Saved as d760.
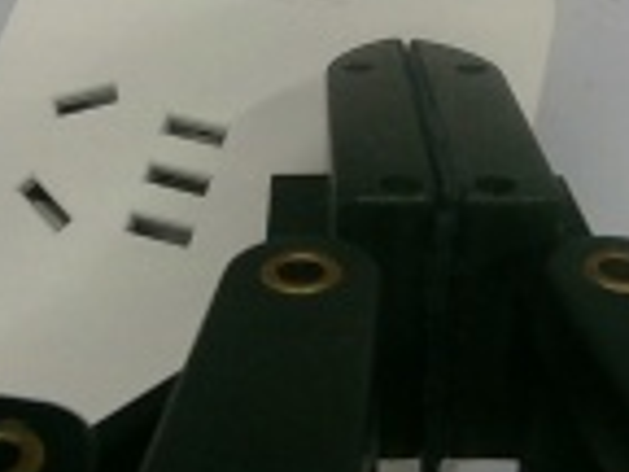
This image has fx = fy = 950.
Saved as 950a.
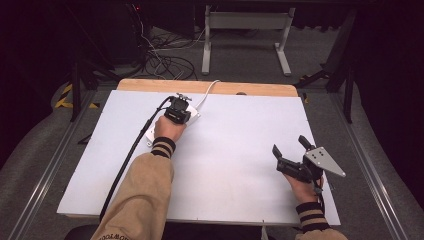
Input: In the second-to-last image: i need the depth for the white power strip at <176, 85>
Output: 120 millimetres
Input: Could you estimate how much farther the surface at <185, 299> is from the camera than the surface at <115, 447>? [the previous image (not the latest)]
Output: 43 millimetres
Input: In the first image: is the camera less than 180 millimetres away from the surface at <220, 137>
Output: Yes
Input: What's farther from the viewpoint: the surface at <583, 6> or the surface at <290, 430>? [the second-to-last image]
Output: The surface at <583, 6>
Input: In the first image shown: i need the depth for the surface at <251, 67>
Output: 120 millimetres
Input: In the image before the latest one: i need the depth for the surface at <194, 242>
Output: 114 millimetres
